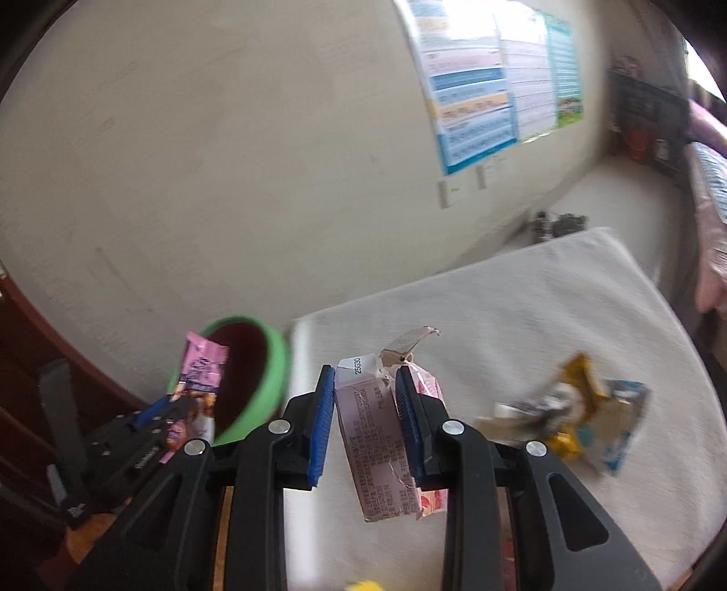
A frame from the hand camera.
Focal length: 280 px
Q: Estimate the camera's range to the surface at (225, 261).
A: 51.3 cm
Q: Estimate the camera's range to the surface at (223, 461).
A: 6.4 cm
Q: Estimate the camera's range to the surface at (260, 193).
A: 47.6 cm
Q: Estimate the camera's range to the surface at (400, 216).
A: 68.6 cm
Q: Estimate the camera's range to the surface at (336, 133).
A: 48.2 cm
